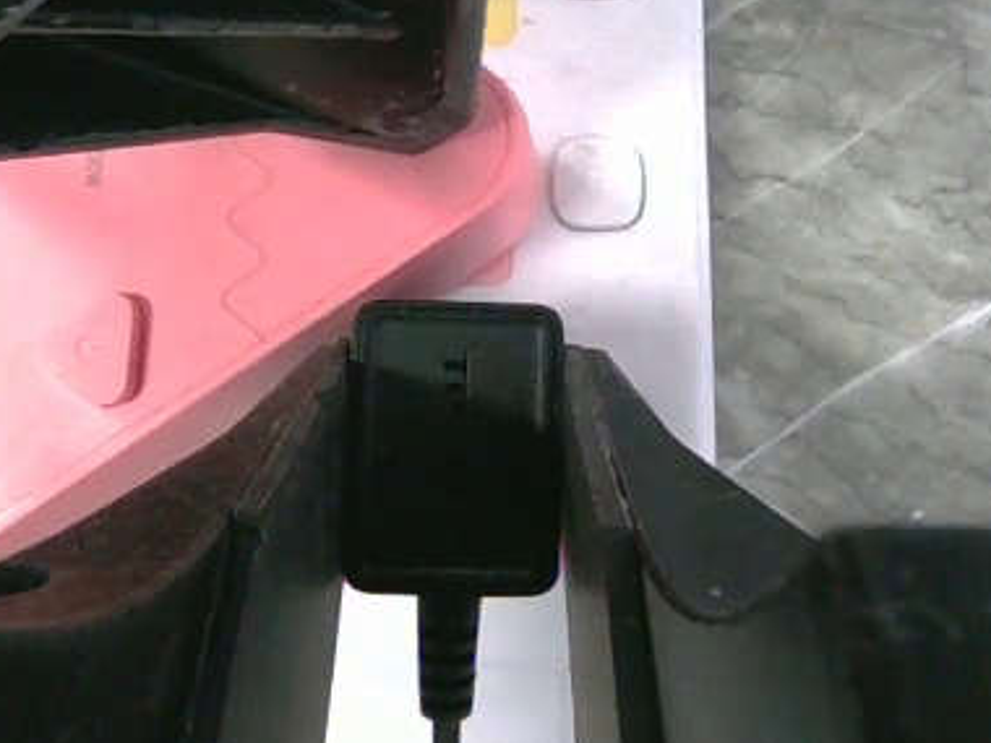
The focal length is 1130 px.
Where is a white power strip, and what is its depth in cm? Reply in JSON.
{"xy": [598, 61], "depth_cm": 19.6}
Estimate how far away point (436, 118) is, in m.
0.149
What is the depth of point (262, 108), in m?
0.135
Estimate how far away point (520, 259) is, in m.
0.189
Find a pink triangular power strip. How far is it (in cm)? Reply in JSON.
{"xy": [22, 316], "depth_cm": 16.3}
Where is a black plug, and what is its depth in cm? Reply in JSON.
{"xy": [452, 465], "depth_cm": 13.4}
